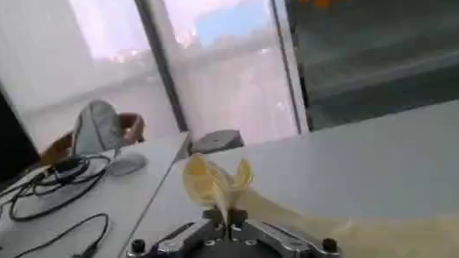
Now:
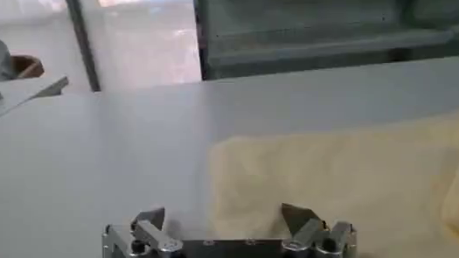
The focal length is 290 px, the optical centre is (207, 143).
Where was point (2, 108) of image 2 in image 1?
[156, 173]
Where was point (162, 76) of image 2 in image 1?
[246, 111]
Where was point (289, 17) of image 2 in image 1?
[378, 32]
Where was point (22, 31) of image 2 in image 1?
[119, 91]
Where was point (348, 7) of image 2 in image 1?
[448, 6]
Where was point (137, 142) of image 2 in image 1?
[328, 205]
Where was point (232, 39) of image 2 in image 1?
[320, 66]
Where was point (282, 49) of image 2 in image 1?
[386, 68]
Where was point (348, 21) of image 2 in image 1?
[450, 21]
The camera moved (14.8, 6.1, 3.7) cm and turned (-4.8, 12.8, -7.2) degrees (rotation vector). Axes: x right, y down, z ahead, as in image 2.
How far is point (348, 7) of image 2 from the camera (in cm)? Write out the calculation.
Same point in image 1: (448, 6)
Lens distortion: small
Without the rotation = (448, 6) rotated by (4.8, -12.8, 7.2) degrees = (375, 22)
Shift in x = 375 − 348 = 27 px
Pixels from centre = 375 − 207 = 168 px
Depth = (focal length × move right − pixels from centre × move ahead) ÷ shift = (290 × 14.8 − 168 × 3.7) ÷ 27 = (4292 − 621.6) ÷ 27 = 3670.4 ÷ 27 = 135.9 cm
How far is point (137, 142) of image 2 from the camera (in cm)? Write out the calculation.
Same point in image 1: (328, 205)
Lens distortion: small
Without the rotation = (328, 205) rotated by (4.8, -12.8, 7.2) degrees = (250, 187)
Shift in x = 250 − 137 = 113 px
Pixels from centre = 250 − 207 = 43 px
Depth = (focal length × move right − pixels from centre × move ahead) ÷ shift = (290 × 14.8 − 43 × 3.7) ÷ 113 = (4292 − 159.1) ÷ 113 = 4132.9 ÷ 113 = 36.6 cm
